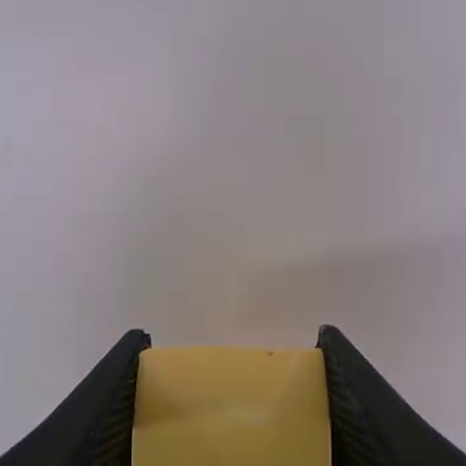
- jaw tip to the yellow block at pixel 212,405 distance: 2.0 cm
